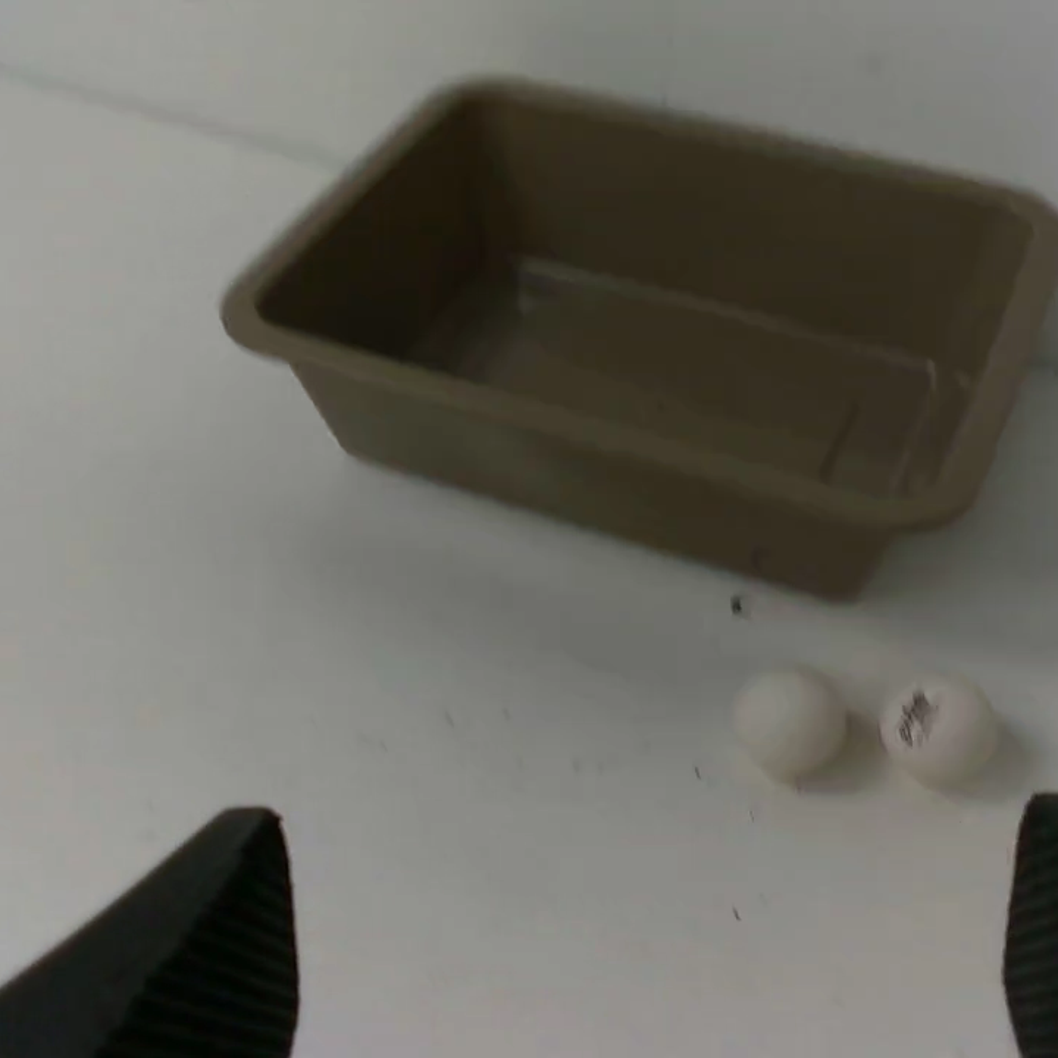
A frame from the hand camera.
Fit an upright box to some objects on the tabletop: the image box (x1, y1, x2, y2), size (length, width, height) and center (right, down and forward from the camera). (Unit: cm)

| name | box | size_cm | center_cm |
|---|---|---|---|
| white ball | [880, 674, 999, 786] | [4.0, 2.9, 4.0] | [14.4, 7.8, 46.9] |
| white ball | [733, 669, 848, 782] | [3.9, 3.0, 3.8] | [9.3, 7.5, 47.5] |

